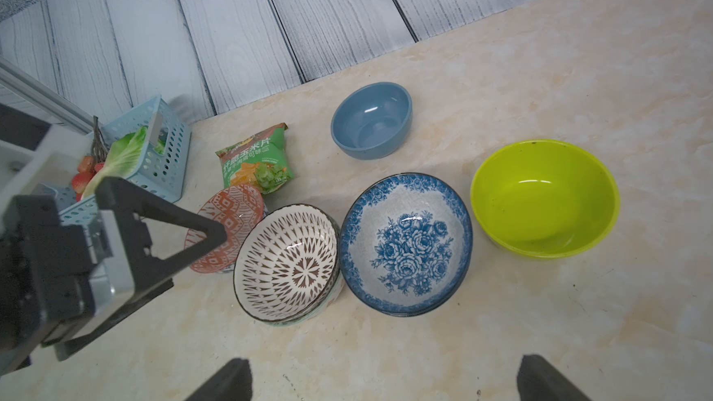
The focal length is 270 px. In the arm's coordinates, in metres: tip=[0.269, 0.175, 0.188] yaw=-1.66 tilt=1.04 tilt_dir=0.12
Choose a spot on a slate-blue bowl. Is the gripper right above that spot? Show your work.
Slate-blue bowl: pixel (372, 119)
Going straight down, the gripper lands at: (449, 372)
Error right in the image ≈ -0.075 m
Error up in the image ≈ 0.300 m
Image right, in the arm's axes = (cos(yaw), sin(yaw)) = (cos(-1.66), sin(-1.66)) = (-0.089, -0.996)
Image up, in the arm's axes = (-sin(yaw), cos(yaw)) = (0.996, -0.089)
Move = error right × image right + error up × image up = -0.075 × (-0.089, -0.996) + 0.300 × (0.996, -0.089) = (0.305, 0.048) m
New position = tip + move = (0.269, 0.175) + (0.305, 0.048) = (0.574, 0.223) m
Distance to move = √(0.305² + 0.048²) = 0.309 m
Lined up (within 0.02 m)? 0.309 ≥ 0.02, so no
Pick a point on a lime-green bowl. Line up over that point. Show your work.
Lime-green bowl: pixel (543, 195)
Going straight down, the gripper lands at: (449, 372)
Error right in the image ≈ 0.111 m
Error up in the image ≈ 0.141 m
Image right, in the arm's axes = (cos(yaw), sin(yaw)) = (cos(-1.66), sin(-1.66)) = (-0.089, -0.996)
Image up, in the arm's axes = (-sin(yaw), cos(yaw)) = (0.996, -0.089)
Move = error right × image right + error up × image up = 0.111 × (-0.089, -0.996) + 0.141 × (0.996, -0.089) = (0.131, -0.123) m
New position = tip + move = (0.269, 0.175) + (0.131, -0.123) = (0.400, 0.052) m
Distance to move = √(0.131² + (-0.123)²) = 0.180 m
Lined up already (within 0.02 m)? 0.180 ≥ 0.02, so no
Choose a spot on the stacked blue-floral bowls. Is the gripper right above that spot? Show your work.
Stacked blue-floral bowls: pixel (405, 244)
Going straight down, the gripper lands at: (449, 372)
Error right in the image ≈ -0.026 m
Error up in the image ≈ 0.101 m
Image right, in the arm's axes = (cos(yaw), sin(yaw)) = (cos(-1.66), sin(-1.66)) = (-0.089, -0.996)
Image up, in the arm's axes = (-sin(yaw), cos(yaw)) = (0.996, -0.089)
Move = error right × image right + error up × image up = -0.026 × (-0.089, -0.996) + 0.101 × (0.996, -0.089) = (0.103, 0.017) m
New position = tip + move = (0.269, 0.175) + (0.103, 0.017) = (0.372, 0.192) m
Distance to move = √(0.103² + 0.017²) = 0.104 m
Lined up (within 0.02 m)? 0.104 ≥ 0.02, so no
